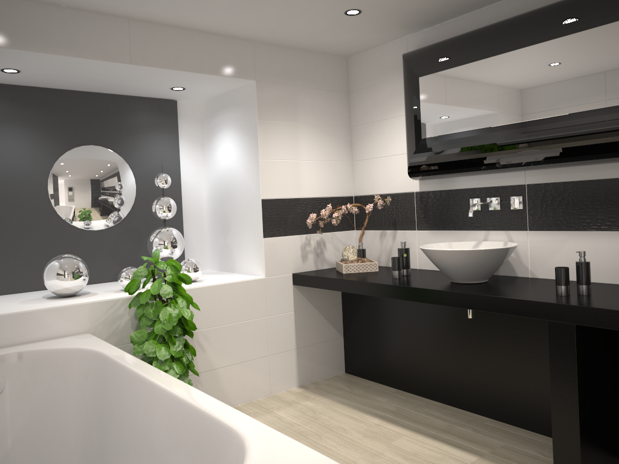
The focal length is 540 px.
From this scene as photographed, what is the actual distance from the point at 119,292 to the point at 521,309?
238 cm

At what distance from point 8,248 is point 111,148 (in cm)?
98

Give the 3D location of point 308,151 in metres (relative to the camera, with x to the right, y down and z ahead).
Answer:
(-0.01, -0.48, 4.08)

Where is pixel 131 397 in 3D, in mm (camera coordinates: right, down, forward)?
(-751, 774, 2260)

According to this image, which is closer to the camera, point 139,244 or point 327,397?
point 327,397

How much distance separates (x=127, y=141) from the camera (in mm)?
4049

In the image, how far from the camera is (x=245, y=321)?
3705 millimetres

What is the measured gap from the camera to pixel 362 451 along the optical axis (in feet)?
9.47

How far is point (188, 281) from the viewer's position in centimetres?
309

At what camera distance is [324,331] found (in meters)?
4.14

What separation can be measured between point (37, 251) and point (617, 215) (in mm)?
3575

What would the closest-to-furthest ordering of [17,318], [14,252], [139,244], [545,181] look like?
[17,318], [545,181], [14,252], [139,244]

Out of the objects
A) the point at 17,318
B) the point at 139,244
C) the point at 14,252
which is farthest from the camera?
the point at 139,244

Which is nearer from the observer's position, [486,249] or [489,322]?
[486,249]

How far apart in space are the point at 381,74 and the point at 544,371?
7.71ft

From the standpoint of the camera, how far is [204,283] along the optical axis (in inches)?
143

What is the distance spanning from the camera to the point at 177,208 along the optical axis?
429 centimetres

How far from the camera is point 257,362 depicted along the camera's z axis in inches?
148

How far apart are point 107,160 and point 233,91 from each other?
1.05 metres

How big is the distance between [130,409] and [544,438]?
2189mm

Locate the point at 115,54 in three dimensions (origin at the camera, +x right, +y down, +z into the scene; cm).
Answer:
(-116, -95, 319)

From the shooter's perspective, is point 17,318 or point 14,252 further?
point 14,252

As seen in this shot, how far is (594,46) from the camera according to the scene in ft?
8.53
